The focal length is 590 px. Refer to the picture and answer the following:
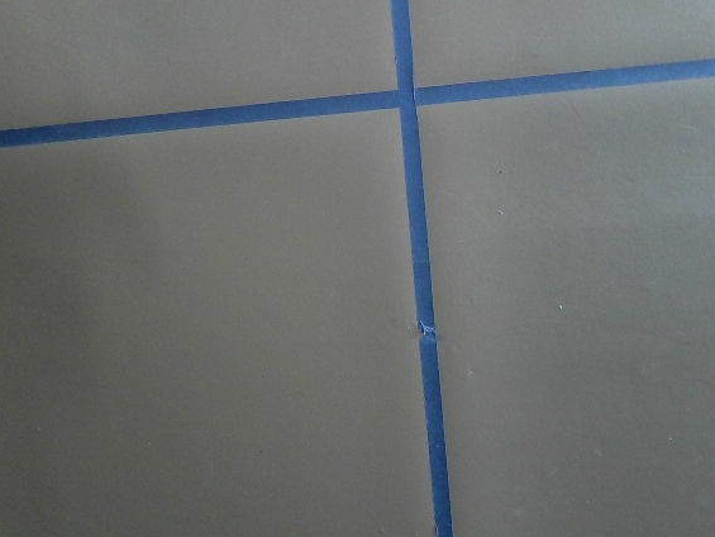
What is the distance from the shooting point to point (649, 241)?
335 millimetres

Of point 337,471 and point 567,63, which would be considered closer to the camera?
point 567,63

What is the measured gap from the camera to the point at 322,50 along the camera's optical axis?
1.101ft

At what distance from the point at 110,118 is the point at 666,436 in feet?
1.232

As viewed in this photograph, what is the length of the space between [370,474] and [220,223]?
0.174 m

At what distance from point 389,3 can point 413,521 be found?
0.997 feet

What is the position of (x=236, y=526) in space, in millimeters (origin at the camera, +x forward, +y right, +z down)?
(361, -74, 157)

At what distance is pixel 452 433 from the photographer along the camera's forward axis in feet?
1.148

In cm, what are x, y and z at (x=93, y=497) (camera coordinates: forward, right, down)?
(36.4, -16.2, 14.0)

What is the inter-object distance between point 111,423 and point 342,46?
26.3 centimetres

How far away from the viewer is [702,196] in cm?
33.1

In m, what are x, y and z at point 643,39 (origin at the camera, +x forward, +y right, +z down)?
(0.326, 0.161, -0.129)

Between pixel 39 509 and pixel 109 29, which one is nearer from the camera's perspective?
pixel 109 29

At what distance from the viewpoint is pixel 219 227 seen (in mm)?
347

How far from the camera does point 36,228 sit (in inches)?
13.87

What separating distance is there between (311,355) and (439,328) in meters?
0.077

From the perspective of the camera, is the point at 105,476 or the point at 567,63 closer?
the point at 567,63

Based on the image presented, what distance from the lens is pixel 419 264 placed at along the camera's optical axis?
1.124 feet

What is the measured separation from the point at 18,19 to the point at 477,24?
268 mm

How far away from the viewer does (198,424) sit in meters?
0.357

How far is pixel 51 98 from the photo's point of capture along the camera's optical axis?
34.6cm
